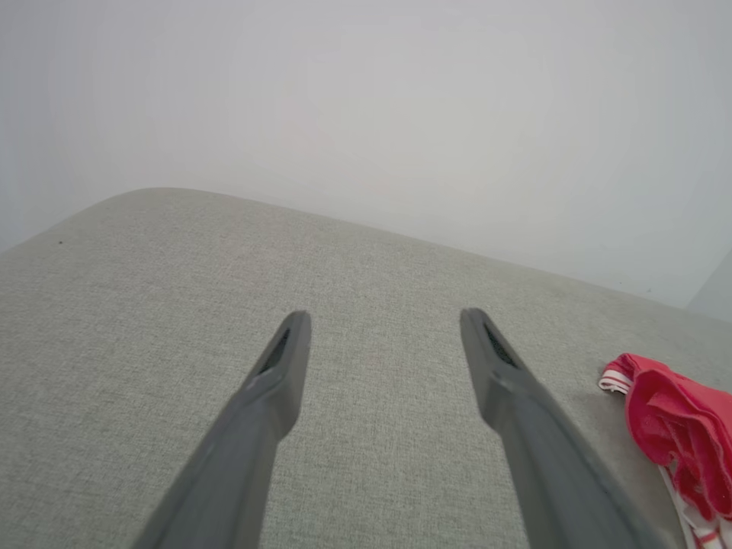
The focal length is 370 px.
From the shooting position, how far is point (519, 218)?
672 millimetres

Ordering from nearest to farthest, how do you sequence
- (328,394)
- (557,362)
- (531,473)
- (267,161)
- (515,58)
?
(531,473) → (328,394) → (557,362) → (515,58) → (267,161)

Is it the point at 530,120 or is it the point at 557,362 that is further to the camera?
the point at 530,120

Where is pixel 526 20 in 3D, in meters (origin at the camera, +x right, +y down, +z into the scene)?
(0.231, -0.366, 0.527)

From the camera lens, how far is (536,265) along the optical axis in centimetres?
71.6

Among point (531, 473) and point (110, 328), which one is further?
point (110, 328)

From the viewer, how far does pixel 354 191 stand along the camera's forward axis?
2.174 ft

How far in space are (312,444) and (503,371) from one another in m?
0.172

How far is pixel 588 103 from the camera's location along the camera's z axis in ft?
1.881

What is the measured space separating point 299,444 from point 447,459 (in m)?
0.091

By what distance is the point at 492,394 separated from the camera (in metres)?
0.077

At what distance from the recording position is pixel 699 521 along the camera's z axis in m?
0.200

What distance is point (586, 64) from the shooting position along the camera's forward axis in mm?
548

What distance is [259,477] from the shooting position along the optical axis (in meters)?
0.066

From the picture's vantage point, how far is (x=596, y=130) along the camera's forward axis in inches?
23.26

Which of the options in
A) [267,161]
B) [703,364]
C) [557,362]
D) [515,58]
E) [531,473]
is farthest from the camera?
[267,161]

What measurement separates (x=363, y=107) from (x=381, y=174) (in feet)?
0.356

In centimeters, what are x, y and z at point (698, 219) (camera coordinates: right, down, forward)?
(62.8, -10.5, 65.3)

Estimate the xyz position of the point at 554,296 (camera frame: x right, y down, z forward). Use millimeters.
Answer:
(227, 26, 434)

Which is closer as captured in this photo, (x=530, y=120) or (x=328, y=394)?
(x=328, y=394)

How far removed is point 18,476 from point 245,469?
20.0 centimetres

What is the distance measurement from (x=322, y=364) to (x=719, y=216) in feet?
2.669

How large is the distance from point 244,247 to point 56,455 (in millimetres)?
234
